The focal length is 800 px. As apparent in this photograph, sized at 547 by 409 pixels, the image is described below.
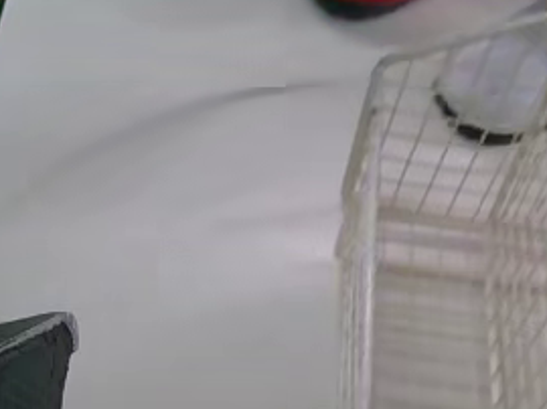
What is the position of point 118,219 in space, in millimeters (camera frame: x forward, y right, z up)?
(360, -70, -8)

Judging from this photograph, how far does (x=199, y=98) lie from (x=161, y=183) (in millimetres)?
64

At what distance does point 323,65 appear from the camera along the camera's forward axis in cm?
44.6

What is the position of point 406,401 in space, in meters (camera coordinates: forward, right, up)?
(0.306, 0.052, -0.078)

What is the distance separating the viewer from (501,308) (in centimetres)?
34.1

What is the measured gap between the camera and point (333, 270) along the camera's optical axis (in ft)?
1.147

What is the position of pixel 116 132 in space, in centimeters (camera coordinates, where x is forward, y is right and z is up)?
(39.9, -7.7, 3.4)

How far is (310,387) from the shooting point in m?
0.308

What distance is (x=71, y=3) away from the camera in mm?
465

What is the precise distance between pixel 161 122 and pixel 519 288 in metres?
0.191

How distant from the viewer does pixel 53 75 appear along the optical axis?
423mm

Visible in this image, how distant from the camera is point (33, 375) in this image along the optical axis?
3.34 inches

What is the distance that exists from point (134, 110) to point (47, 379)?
1.080 feet

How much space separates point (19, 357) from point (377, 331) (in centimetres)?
26.1

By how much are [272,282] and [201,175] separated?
0.071 m

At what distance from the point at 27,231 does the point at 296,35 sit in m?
0.196

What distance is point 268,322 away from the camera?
328 millimetres

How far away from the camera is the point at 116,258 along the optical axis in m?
0.345
